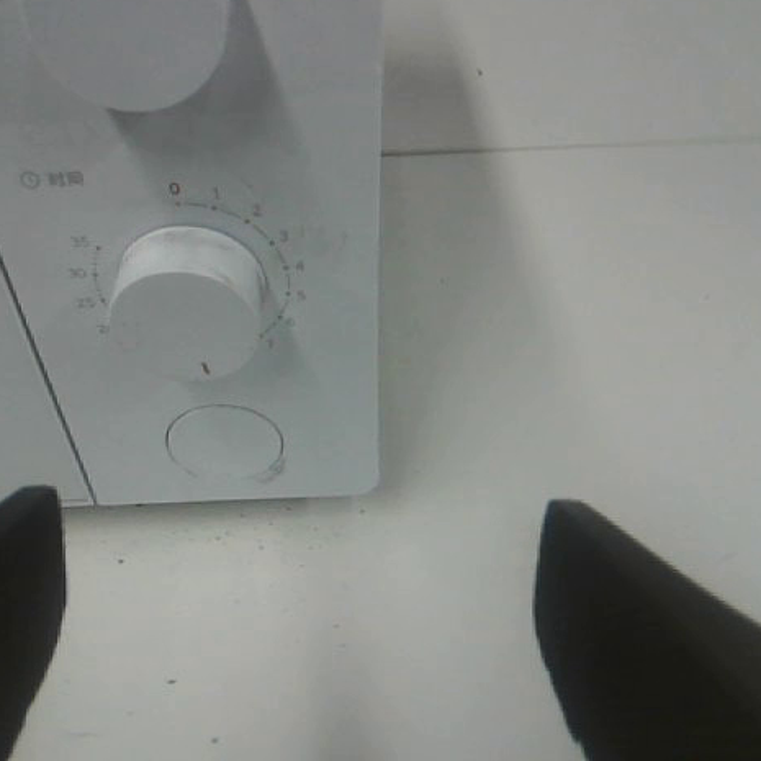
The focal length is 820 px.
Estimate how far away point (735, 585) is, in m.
0.254
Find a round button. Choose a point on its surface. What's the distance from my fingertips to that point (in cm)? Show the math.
Where the fingertips would meet: at (308, 551), depth ~ 12.0 cm
Round button: at (221, 442), depth ~ 24.5 cm
Ahead = object depth - fingertip depth = 24.5 - 12.0 = 12.5 cm
Right of the fingertips ~ -2.6 cm
Down from the fingertips ~ 0.0 cm
Distance = sqrt(ahead**2 + right**2 + down**2) = sqrt(12.5**2 + (-2.6)**2 + 0.0**2) = 12.8 cm
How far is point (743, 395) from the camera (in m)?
0.310
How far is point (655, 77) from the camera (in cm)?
49.6
